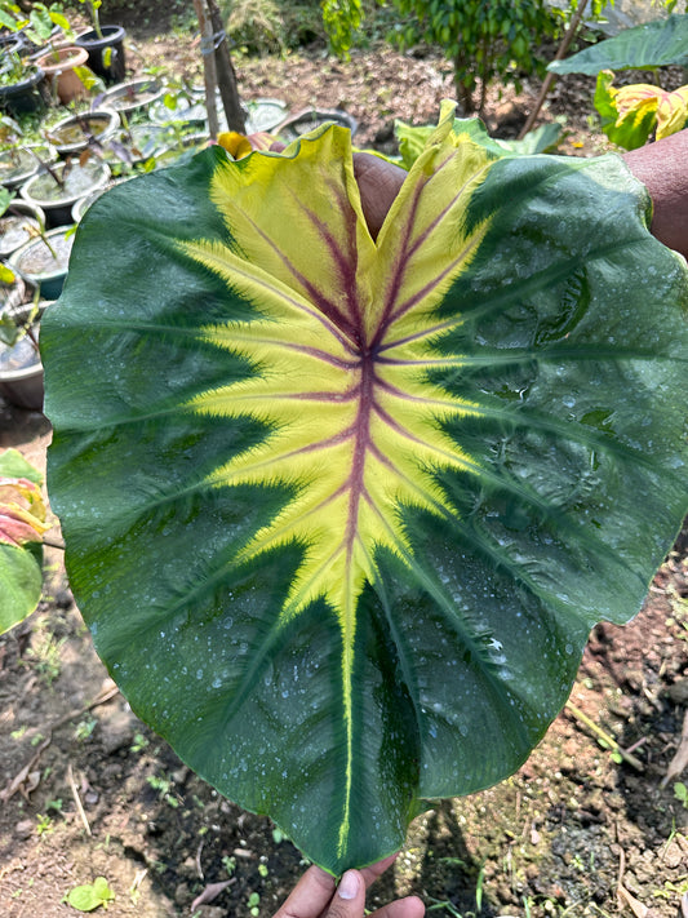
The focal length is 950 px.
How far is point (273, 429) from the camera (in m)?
0.640
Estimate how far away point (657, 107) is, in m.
1.158
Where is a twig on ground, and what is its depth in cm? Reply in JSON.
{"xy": [78, 799], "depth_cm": 104.0}
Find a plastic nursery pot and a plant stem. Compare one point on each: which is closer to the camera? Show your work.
Plastic nursery pot: at (65, 190), depth ≈ 200.9 cm
Plant stem: at (604, 736), depth ≈ 100.9 cm
Depths: 100.9 < 200.9
Closer to the camera: plant stem
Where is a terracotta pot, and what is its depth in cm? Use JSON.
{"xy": [65, 71], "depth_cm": 239.1}
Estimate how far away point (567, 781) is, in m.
0.988
